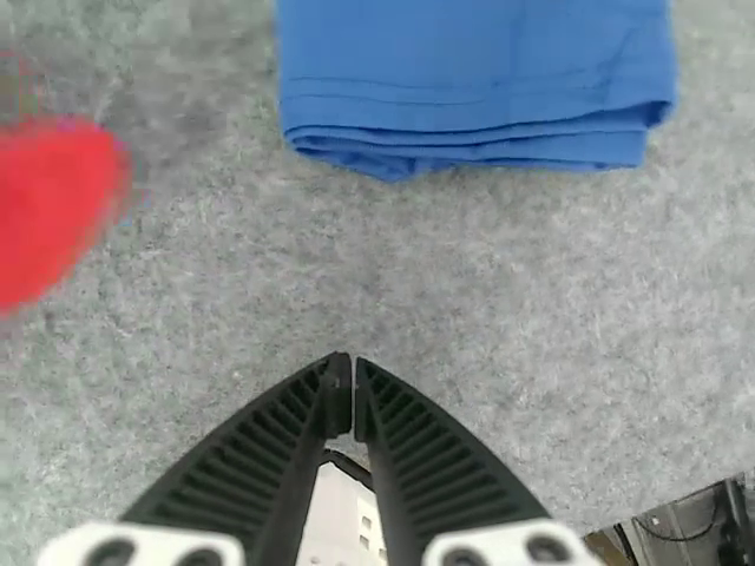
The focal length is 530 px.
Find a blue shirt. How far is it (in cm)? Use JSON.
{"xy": [472, 71], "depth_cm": 18.7}
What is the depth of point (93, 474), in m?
0.239
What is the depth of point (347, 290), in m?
0.231
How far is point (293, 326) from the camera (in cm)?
23.2
